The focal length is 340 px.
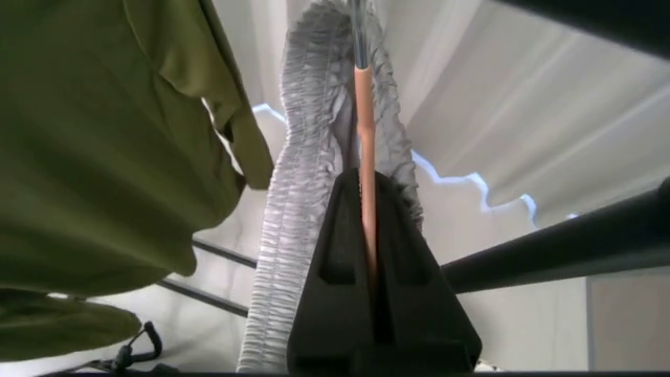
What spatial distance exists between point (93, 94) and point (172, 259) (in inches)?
13.15

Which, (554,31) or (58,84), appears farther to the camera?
(554,31)

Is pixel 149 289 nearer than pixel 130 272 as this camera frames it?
No

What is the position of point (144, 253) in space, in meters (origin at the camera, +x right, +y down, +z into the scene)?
(-0.290, 0.103, 0.512)

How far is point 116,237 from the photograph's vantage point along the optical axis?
0.437 m

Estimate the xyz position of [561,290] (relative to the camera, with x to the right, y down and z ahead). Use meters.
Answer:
(0.809, 0.369, 1.182)

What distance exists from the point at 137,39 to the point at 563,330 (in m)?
1.406

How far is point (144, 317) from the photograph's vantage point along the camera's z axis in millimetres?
997

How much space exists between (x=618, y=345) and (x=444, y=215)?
0.680 metres

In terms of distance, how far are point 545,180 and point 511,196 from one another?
157mm

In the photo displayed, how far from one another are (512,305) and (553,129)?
61.0cm

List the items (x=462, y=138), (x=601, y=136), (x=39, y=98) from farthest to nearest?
(x=462, y=138), (x=601, y=136), (x=39, y=98)

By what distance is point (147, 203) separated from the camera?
1.568 feet

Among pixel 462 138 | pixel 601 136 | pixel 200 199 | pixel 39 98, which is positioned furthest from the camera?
pixel 462 138

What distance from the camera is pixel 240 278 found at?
3.485ft

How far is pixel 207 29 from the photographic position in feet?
1.336

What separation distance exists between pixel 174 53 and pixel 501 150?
3.087ft

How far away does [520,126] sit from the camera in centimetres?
90.0

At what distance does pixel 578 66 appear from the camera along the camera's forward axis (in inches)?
26.68

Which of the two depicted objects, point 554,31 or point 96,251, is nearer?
point 96,251

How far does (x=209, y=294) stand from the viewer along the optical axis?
3.384 ft

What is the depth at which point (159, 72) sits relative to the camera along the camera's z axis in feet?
1.318

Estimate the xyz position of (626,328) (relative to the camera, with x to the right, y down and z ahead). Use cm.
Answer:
(94.1, 45.6, 106.5)
